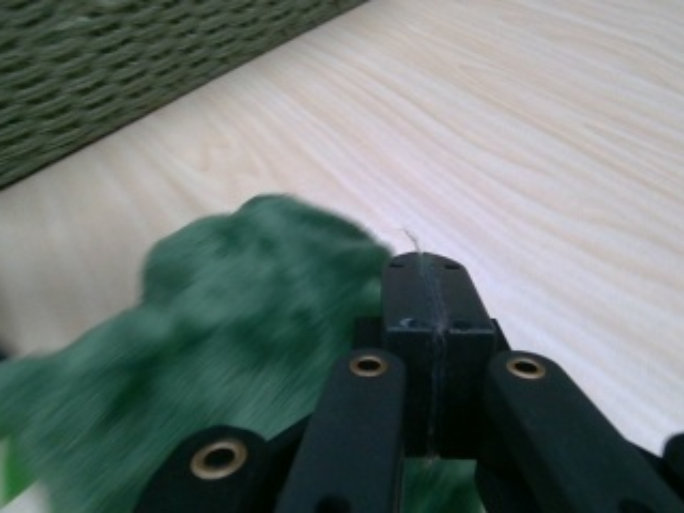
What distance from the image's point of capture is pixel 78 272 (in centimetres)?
26.8

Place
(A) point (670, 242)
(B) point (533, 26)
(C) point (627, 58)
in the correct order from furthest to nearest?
1. (B) point (533, 26)
2. (C) point (627, 58)
3. (A) point (670, 242)

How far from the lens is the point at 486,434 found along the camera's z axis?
0.071 meters

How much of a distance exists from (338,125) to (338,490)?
11.04 inches

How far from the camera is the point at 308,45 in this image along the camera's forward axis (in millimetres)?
371

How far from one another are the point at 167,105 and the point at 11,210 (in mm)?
124

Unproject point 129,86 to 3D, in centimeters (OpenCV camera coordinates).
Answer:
(-14.7, -11.8, 33.2)

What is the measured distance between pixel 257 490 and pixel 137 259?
0.780ft

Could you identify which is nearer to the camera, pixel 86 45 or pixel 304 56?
pixel 86 45

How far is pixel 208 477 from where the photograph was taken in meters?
0.054

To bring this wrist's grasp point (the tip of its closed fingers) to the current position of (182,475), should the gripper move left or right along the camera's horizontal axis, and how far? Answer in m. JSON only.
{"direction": "left", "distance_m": 0.035}

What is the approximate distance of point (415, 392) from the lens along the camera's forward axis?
0.247ft

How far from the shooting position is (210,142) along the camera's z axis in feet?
1.043

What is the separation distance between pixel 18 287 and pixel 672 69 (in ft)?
1.366

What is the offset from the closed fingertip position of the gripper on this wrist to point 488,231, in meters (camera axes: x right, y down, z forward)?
(0.059, -0.019, 0.122)

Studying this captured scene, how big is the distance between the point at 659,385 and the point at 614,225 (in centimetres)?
8.2

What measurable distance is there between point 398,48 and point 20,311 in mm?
299

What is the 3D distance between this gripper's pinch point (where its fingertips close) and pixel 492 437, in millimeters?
48

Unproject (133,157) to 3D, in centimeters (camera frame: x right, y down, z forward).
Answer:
(-14.0, -6.7, 32.3)

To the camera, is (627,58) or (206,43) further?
(206,43)

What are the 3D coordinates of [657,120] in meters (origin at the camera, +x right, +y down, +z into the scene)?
(0.185, -0.080, 0.259)

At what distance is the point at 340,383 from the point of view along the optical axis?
0.065 m

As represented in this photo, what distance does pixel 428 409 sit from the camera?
2.99 inches

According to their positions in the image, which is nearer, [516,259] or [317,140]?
[516,259]

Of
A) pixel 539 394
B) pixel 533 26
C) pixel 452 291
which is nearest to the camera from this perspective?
pixel 539 394

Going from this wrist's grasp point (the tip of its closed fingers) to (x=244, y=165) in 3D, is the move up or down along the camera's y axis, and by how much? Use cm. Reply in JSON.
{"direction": "up", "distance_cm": 6.4}

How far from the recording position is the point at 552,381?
0.210 feet
